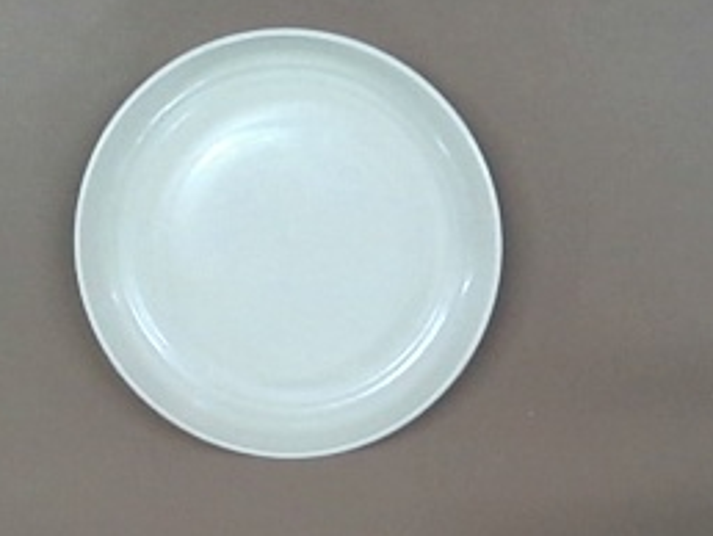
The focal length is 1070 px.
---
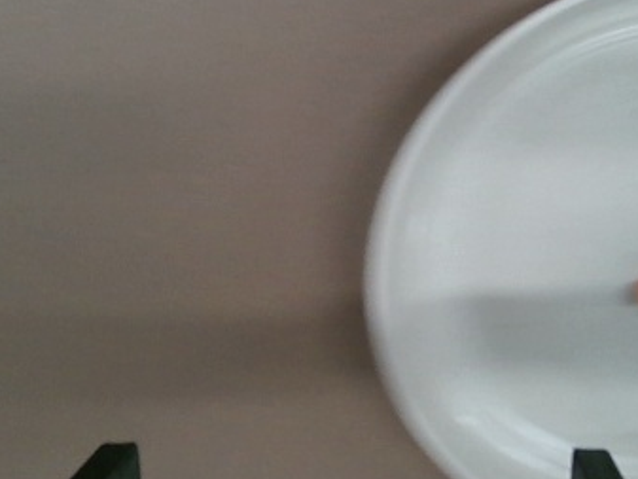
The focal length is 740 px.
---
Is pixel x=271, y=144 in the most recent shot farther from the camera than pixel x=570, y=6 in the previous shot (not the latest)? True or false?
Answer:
False
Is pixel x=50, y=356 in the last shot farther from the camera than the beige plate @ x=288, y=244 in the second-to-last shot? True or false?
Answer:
False
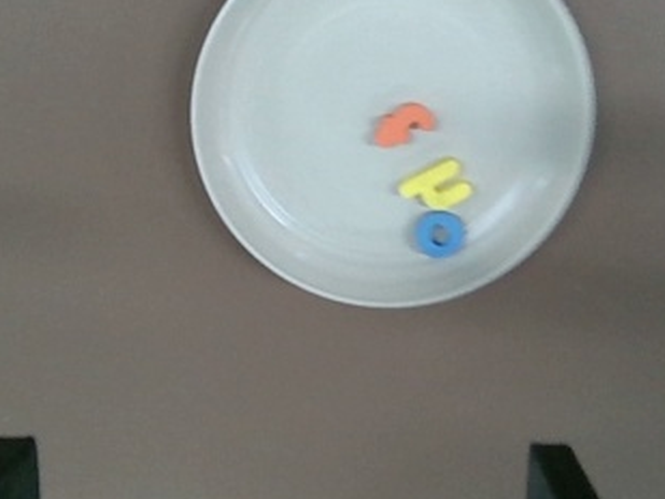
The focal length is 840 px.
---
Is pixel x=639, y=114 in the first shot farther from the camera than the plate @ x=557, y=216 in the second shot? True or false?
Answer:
True
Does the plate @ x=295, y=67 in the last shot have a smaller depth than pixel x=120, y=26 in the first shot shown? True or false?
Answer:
True
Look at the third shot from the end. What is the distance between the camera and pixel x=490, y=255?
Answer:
0.50 m
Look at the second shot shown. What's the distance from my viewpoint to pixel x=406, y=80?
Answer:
0.23 m
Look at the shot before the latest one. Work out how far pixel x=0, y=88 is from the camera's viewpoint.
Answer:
0.26 m
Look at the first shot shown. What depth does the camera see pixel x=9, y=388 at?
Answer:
0.53 m
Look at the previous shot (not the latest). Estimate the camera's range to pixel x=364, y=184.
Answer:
0.25 m
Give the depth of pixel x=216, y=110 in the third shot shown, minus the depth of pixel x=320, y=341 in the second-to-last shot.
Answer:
0.14 m
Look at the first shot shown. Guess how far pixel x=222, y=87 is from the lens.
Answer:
0.51 m
